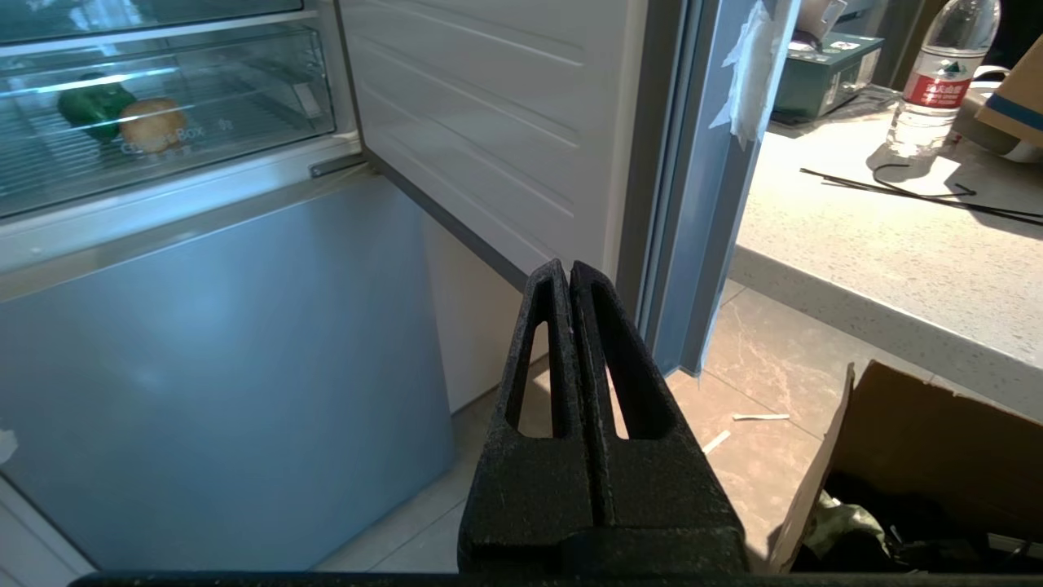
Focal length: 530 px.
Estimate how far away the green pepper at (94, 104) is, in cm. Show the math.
Actual size: about 5.9 cm
Edges: (81, 126), (107, 83)
Size in pixels = sqrt((107 - 81)^2 + (126 - 83)^2) = 50 px
Distance = focal length * actual size / size in pixels = 530 * 5.9 / 50 = 62.5 cm
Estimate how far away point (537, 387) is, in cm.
141.4
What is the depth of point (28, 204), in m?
0.61
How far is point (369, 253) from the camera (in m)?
0.85
